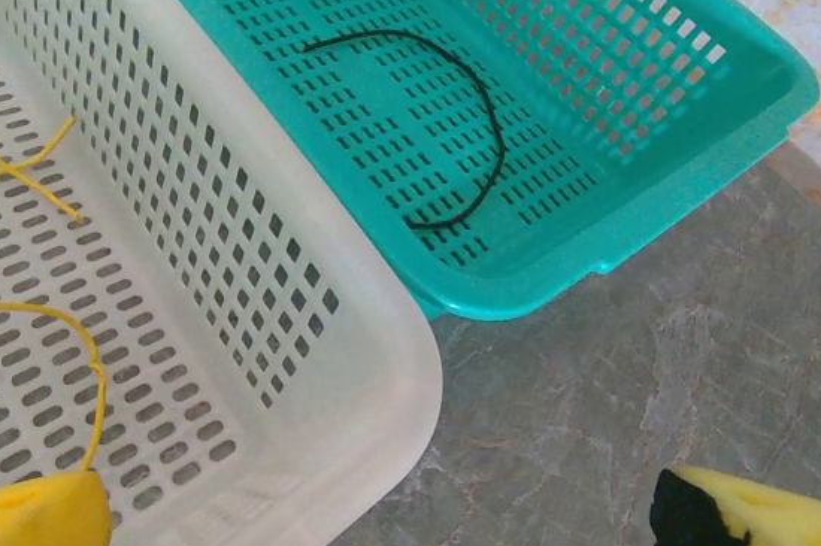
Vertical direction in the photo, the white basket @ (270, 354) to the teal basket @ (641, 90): up.
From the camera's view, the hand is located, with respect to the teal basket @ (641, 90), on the left.
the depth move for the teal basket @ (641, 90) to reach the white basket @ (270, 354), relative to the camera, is closer
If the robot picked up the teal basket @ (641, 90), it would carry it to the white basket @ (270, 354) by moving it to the left in the frame.
